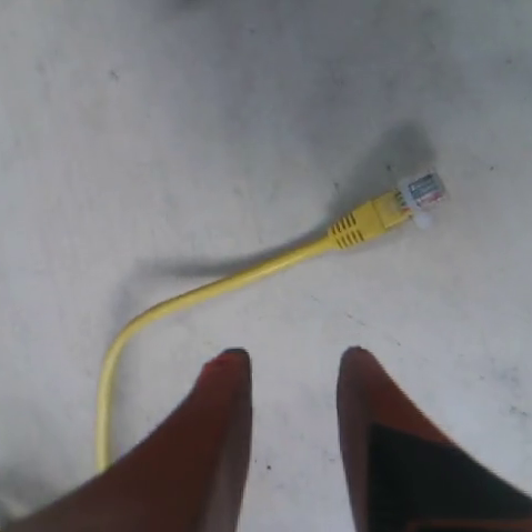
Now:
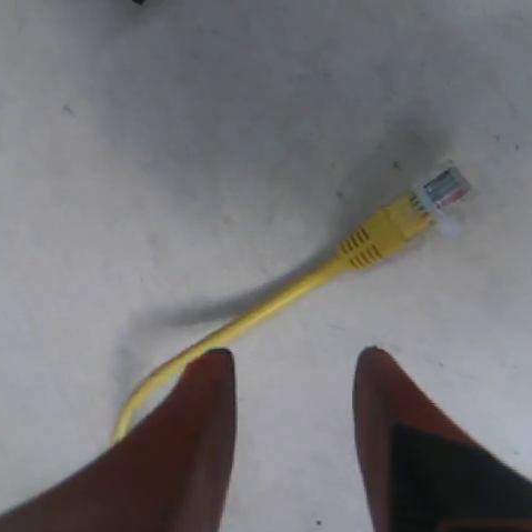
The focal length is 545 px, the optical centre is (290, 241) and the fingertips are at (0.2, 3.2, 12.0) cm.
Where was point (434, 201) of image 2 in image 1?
[415, 199]
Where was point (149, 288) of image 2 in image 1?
[157, 239]
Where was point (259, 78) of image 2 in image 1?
[283, 76]
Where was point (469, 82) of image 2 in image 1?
[459, 107]
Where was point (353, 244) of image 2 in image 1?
[341, 227]
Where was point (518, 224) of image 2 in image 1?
[480, 231]
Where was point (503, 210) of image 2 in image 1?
[471, 217]
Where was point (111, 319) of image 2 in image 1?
[118, 261]
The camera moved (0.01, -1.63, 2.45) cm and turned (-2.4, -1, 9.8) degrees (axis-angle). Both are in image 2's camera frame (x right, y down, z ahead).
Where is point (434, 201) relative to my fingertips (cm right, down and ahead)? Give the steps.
Match in image 1: (415, 199)
Lens distortion: small
Corrected for the turn = (415, 199) rotated by (2.4, 1, -9.8) degrees = (415, 154)
Shift in y = 154 - 201 = -47 px
Pixels from centre = 154 - 241 = -87 px
Depth = (focal length * move down - pixels from centre * move ahead) / shift = (545 * (-1.63) - (-87) * 2.45) / (-47) = (-888.35 - (-213.15)) / (-47) = -675.2 / (-47) = 14.4 cm
Right of the camera = (x - centre x) * depth / focal length = (434 - 290) * 14.4 / 545 = 3.8 cm
Down from the camera = (y - centre y) * depth / focal length = (201 - 241) * 14.4 / 545 = -1.1 cm
Offset = (right, down, depth) - fingertips = (3.8, -1.1, 14.4) - (0.2, 3.2, 12.0) = (3.6, -4.3, 2.4) cm
Between the fingers? no
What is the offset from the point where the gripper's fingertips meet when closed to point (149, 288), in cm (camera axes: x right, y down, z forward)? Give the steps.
Match in image 1: (157, 239)
Lens distortion: small
Corrected for the turn = (157, 239) rotated by (2.4, 1, -9.8) degrees = (167, 238)
Shift in y = 238 - 288 = -50 px
Pixels from centre = 238 - 241 = -3 px
Depth = (focal length * move down - pixels from centre * move ahead) / shift = (545 * (-1.63) - (-3) * 2.45) / (-50) = (-888.35 - (-7.35)) / (-50) = -881 / (-50) = 17.6 cm
Right of the camera = (x - centre x) * depth / focal length = (149 - 290) * 17.6 / 545 = -4.6 cm
Down from the camera = (y - centre y) * depth / focal length = (288 - 241) * 17.6 / 545 = 1.5 cm
Offset = (right, down, depth) - fingertips = (-4.6, 1.5, 17.6) - (0.2, 3.2, 12.0) = (-4.8, -1.7, 5.6) cm
Between the fingers? no
